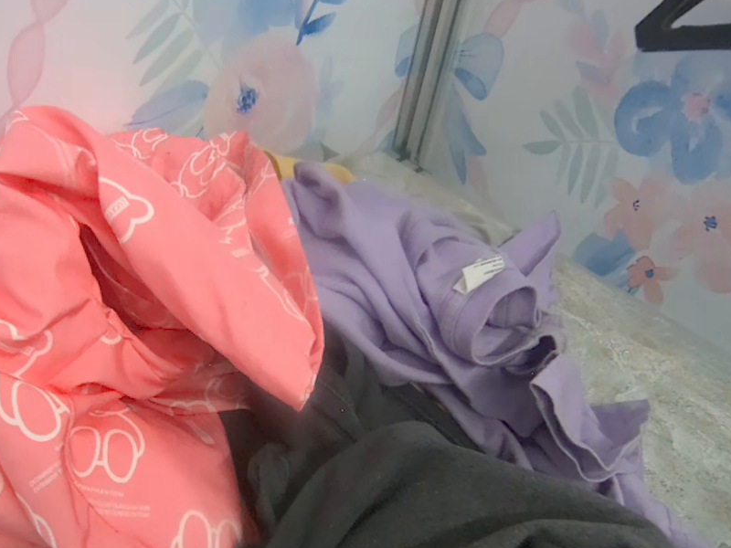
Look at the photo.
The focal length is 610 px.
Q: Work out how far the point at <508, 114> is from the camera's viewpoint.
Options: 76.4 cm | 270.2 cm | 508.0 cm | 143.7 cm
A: 76.4 cm
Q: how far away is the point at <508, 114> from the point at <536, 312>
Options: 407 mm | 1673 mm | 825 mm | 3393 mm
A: 407 mm
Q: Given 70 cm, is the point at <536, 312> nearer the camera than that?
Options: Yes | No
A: Yes
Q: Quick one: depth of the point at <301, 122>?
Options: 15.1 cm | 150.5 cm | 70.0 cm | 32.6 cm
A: 70.0 cm
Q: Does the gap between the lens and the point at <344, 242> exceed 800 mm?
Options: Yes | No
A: No
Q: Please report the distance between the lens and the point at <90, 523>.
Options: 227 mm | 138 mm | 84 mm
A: 227 mm
